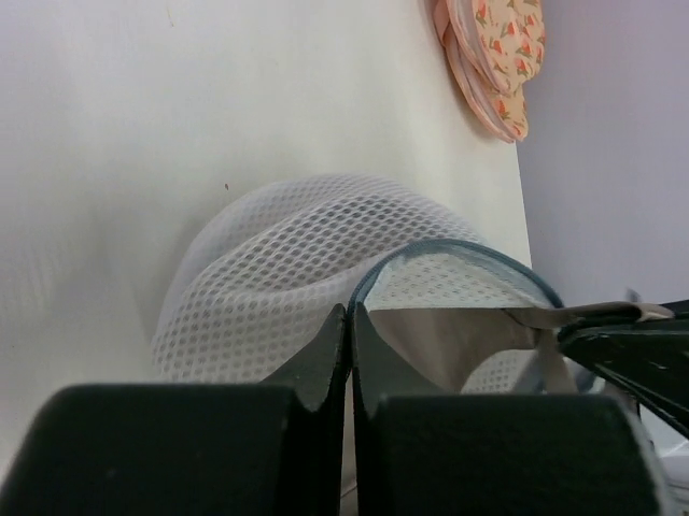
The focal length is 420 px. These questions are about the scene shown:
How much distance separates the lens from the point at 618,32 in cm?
62.5

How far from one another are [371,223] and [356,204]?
1.0 cm

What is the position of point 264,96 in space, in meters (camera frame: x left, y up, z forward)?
(0.057, 0.108, 0.276)

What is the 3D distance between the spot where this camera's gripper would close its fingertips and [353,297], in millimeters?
7

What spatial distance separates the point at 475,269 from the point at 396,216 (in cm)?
3.8

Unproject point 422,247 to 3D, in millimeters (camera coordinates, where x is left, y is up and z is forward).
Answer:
(-27, 5, 157)

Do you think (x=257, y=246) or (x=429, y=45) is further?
(x=429, y=45)

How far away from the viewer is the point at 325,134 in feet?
1.050

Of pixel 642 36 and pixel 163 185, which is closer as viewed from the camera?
pixel 163 185

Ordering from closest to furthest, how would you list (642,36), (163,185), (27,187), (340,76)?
(27,187) → (163,185) → (340,76) → (642,36)

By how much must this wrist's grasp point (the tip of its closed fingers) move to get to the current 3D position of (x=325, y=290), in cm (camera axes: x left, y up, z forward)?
(0.8, 0.7, 1.6)

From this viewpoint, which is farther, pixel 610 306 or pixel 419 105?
pixel 419 105

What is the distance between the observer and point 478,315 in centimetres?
19.6

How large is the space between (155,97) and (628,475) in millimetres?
247

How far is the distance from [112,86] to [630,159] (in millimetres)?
697

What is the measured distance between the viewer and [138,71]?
21.3cm

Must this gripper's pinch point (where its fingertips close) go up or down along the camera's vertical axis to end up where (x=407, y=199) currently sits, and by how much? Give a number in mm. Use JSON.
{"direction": "up", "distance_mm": 45}

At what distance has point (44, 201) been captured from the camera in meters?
0.178

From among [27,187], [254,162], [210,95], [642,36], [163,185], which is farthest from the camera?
[642,36]

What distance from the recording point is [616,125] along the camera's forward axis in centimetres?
64.0

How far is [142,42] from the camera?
8.49 inches

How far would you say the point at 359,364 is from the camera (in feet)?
0.298

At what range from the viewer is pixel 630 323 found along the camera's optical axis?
144 mm

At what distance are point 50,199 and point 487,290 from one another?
187mm

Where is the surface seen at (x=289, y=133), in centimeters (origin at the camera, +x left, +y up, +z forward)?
(4.2, 8.7, 29.1)

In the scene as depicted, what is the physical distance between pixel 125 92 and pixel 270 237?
116mm

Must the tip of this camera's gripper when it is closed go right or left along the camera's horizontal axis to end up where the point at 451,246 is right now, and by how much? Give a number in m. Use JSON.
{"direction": "right", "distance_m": 0.040}
